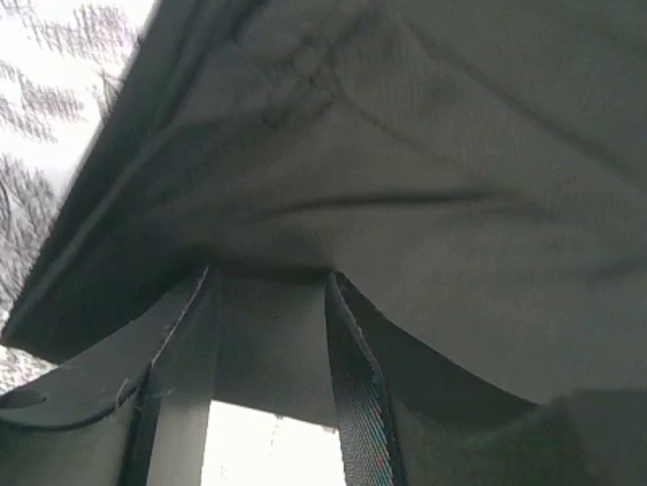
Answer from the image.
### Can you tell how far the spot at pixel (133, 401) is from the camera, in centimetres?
7.4 centimetres

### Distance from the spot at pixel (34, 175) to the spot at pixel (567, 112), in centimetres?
12.0 centimetres

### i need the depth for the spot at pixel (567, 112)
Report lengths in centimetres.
14.9 centimetres

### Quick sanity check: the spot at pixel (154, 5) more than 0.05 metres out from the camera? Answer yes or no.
yes

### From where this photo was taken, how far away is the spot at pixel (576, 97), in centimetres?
14.8 centimetres

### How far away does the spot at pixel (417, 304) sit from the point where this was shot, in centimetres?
16.8 centimetres

